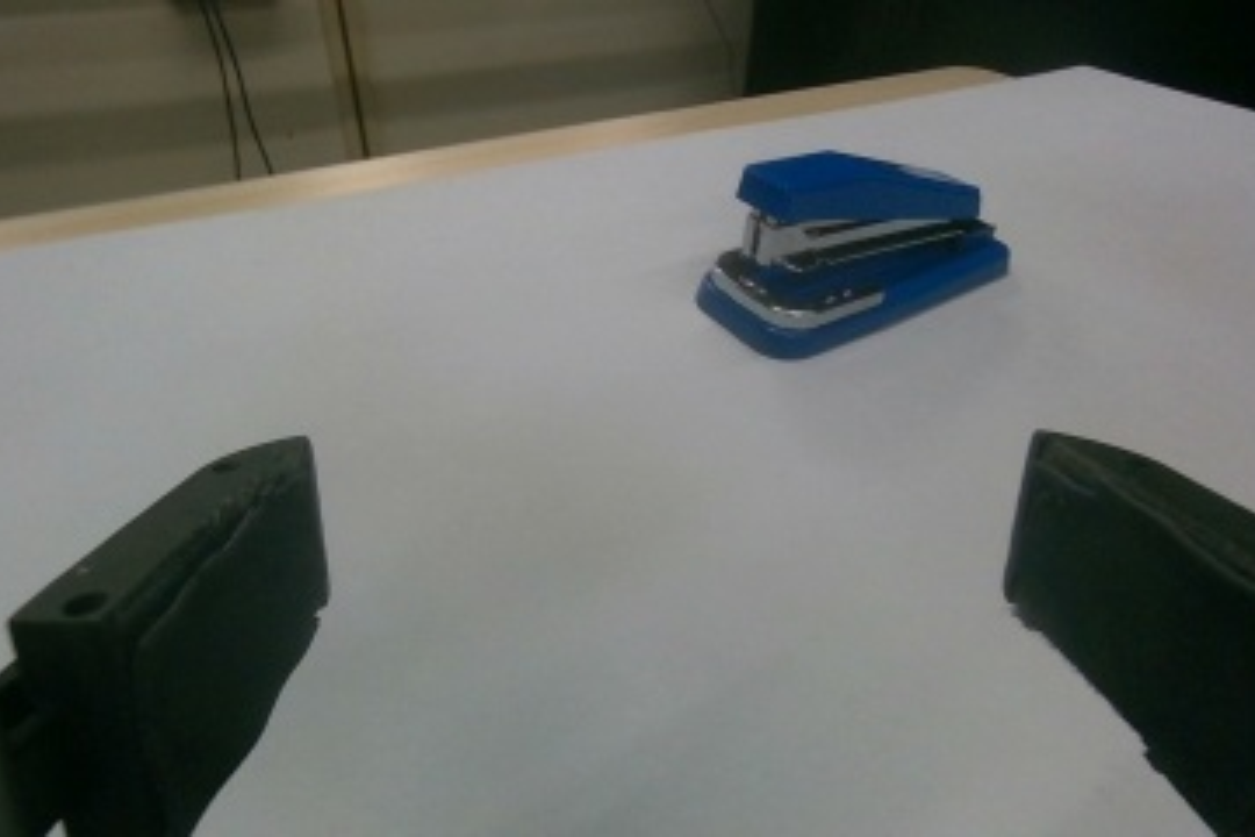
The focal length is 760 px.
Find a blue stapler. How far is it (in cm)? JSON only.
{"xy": [869, 238], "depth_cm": 28.8}
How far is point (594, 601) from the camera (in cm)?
19.0
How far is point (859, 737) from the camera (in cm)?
16.3
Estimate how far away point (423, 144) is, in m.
1.48
